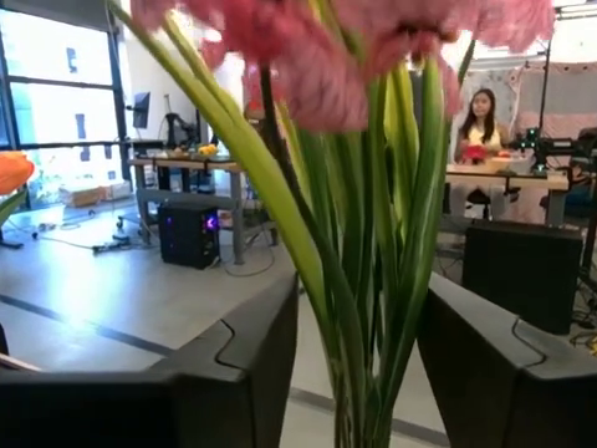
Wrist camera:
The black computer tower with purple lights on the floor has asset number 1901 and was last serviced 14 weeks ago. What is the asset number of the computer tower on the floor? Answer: Asset number 1901
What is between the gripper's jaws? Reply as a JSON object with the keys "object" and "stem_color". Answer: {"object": "bunch of flowers", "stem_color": "green"}
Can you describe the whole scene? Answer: A bunch of pink flowers with green stems stands between two dark gripper jaws in the foreground. Behind it is a bright workspace with a pale floor, large windows on the left and tables with equipment. A person with long dark hair is behind a table on the right.
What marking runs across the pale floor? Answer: Dark straight stripes run across the pale floor.
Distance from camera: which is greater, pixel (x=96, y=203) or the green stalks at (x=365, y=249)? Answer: pixel (x=96, y=203)
